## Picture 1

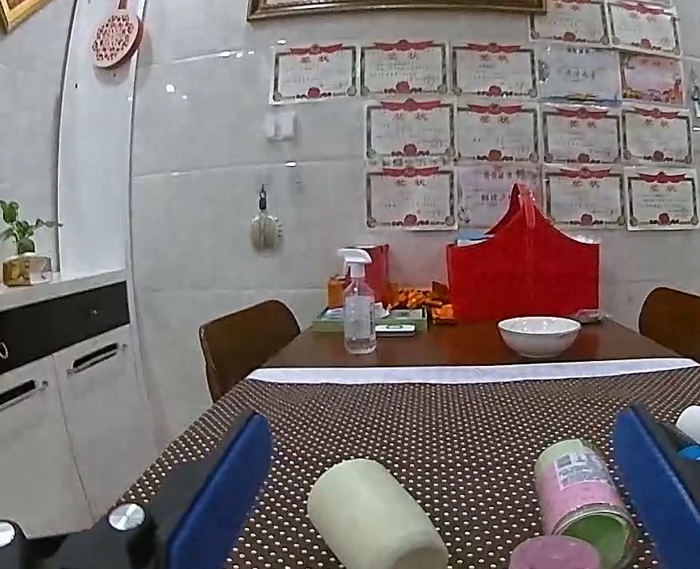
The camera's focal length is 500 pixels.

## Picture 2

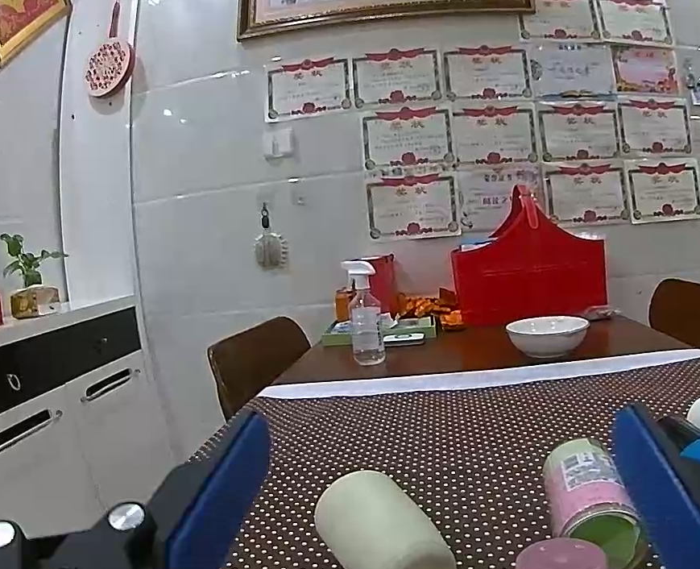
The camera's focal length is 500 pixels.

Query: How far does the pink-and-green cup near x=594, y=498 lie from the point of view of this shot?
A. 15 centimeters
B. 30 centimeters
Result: B
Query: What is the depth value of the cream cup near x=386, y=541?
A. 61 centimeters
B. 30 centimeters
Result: B
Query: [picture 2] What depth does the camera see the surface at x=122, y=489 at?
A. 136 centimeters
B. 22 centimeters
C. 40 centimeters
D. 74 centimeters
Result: A
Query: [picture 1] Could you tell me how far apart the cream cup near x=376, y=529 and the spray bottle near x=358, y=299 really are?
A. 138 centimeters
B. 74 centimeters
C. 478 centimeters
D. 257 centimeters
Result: B
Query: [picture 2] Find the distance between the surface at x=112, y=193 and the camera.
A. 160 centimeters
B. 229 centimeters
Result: A
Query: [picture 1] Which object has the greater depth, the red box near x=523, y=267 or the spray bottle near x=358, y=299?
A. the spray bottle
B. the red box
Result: B
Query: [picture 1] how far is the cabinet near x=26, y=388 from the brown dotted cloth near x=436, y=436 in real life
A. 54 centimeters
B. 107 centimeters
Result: B
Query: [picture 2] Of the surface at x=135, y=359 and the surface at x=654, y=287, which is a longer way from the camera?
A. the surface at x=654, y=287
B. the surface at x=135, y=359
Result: B
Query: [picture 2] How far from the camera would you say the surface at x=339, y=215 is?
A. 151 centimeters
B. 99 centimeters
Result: A
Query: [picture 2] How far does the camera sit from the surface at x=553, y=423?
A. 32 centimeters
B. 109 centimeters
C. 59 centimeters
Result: C
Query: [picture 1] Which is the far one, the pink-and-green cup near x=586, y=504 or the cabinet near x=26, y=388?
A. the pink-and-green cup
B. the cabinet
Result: B
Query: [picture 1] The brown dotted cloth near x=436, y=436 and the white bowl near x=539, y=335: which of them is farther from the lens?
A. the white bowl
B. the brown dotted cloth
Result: A
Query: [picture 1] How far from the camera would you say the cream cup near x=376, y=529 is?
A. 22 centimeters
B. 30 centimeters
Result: B
